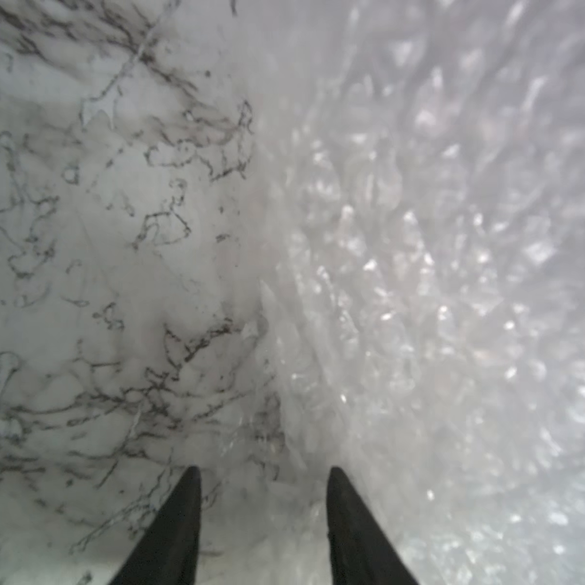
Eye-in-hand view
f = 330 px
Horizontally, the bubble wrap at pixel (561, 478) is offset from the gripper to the right.
